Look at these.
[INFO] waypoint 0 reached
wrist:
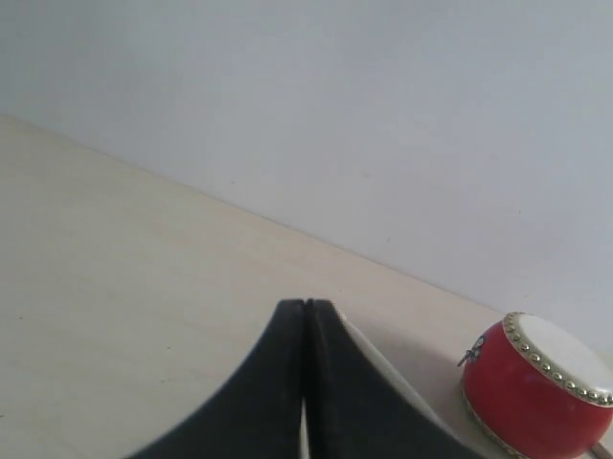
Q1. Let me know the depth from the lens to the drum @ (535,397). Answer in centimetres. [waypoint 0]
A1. Roughly 44.1 centimetres.

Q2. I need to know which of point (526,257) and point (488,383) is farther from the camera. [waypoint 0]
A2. Farther: point (526,257)

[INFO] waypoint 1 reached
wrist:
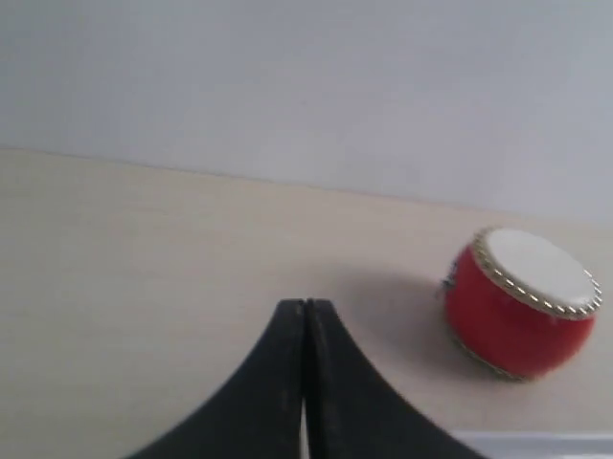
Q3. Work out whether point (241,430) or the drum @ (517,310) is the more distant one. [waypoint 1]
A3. The drum @ (517,310) is more distant.

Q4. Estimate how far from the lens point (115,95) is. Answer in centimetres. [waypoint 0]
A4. 63.5 centimetres from the camera.

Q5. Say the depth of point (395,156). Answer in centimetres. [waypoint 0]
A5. About 66.8 centimetres.

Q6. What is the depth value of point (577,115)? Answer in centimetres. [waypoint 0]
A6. The camera is 64.3 centimetres from point (577,115).

